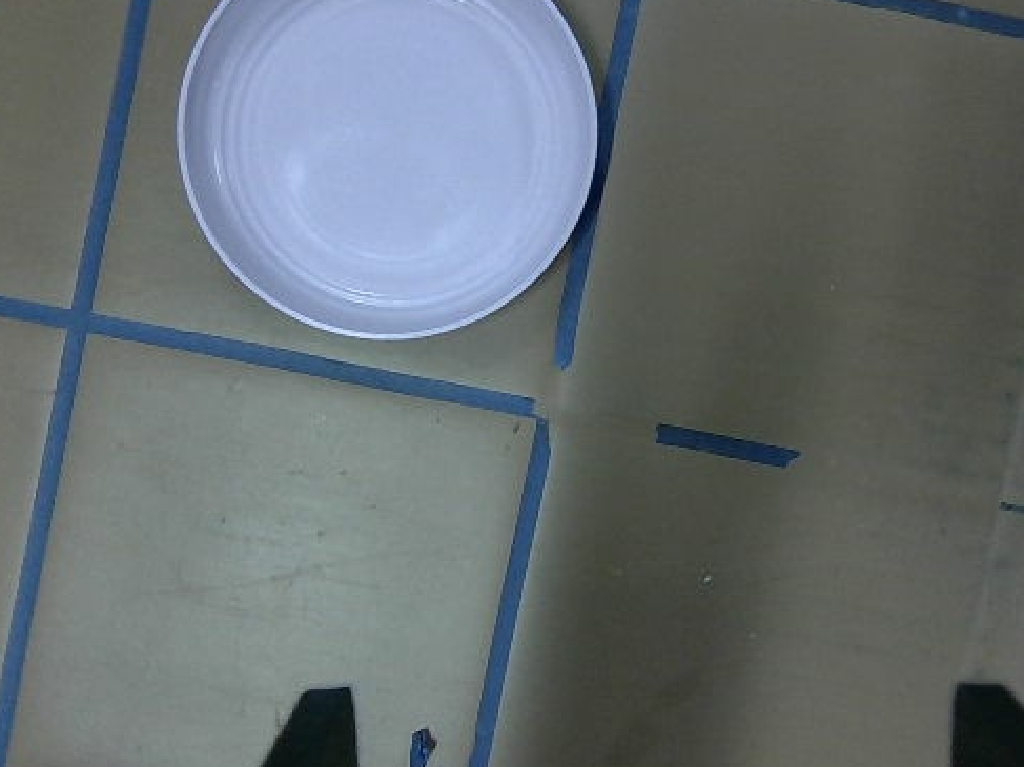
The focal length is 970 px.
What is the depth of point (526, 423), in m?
0.500
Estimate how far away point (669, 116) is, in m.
0.497
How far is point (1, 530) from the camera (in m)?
0.494
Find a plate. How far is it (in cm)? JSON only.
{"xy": [390, 110], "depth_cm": 48.8}
